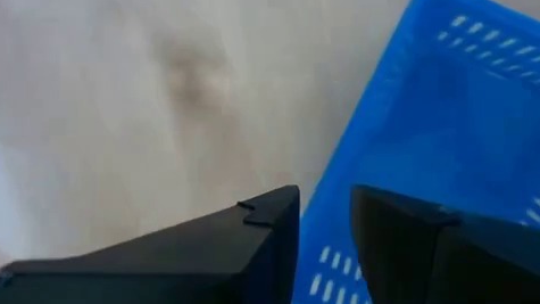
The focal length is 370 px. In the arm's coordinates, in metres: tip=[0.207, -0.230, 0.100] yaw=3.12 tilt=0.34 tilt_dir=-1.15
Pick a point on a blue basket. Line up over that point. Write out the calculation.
Blue basket: at (498, 128)
Going straight down, the gripper lands at: (334, 165)
Offset right in the picture ≈ 0.092 m
Offset up in the picture ≈ 0.022 m
Picture right, in the arm's axes = (cos(yaw), sin(yaw)) = (cos(3.12), sin(3.12)) = (-1.000, 0.022)
Picture up, in the arm's axes = (-sin(yaw), cos(yaw)) = (-0.022, -1.000)
Move = offset right × picture right + offset up × picture up = 0.092 × (-1.000, 0.022) + 0.022 × (-0.022, -1.000) = (-0.092, -0.020) m
Goal = tip + move = (0.207, -0.230) + (-0.092, -0.020) = (0.115, -0.250) m
Length of the move = √((-0.092)² + (-0.020)²) = 0.094 m
Lined up before moving (within 0.02 m)? 0.094 ≥ 0.02, so no
